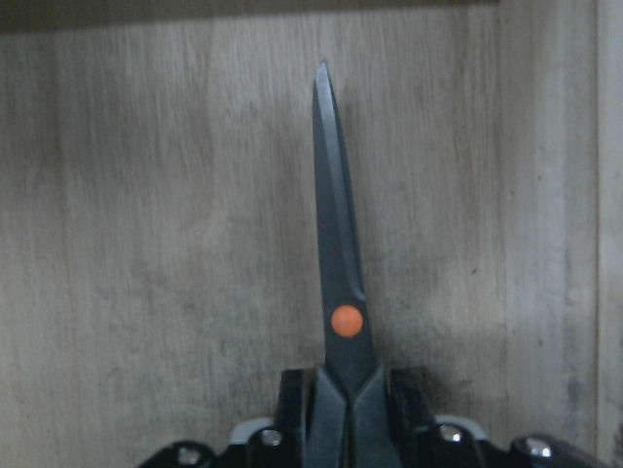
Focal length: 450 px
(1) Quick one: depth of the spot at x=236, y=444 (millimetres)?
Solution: roughly 116 mm
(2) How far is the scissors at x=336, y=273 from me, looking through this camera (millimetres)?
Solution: roughly 141 mm
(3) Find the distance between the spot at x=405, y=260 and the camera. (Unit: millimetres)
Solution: roughly 162 mm
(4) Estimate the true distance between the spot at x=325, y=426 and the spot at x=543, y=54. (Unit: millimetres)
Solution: roughly 133 mm
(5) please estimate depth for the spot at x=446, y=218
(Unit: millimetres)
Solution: roughly 161 mm
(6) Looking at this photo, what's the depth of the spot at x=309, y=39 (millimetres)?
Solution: roughly 153 mm
